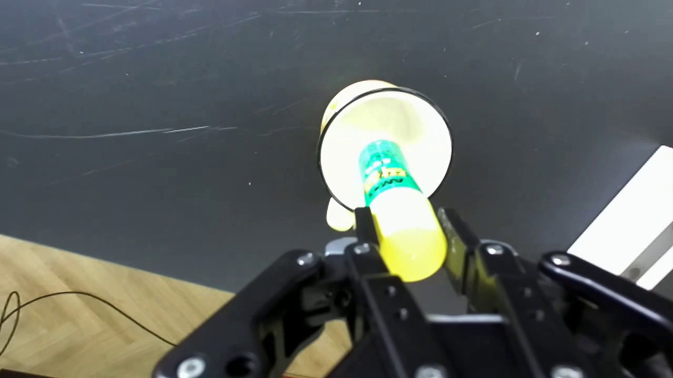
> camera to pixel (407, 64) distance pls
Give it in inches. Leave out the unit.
12.9
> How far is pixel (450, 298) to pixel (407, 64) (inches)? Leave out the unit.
10.3
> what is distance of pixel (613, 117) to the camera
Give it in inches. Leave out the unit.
14.1
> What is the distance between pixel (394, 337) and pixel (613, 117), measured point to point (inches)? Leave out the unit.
15.1
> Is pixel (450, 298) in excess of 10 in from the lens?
yes
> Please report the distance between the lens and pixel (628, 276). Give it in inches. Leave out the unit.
14.8
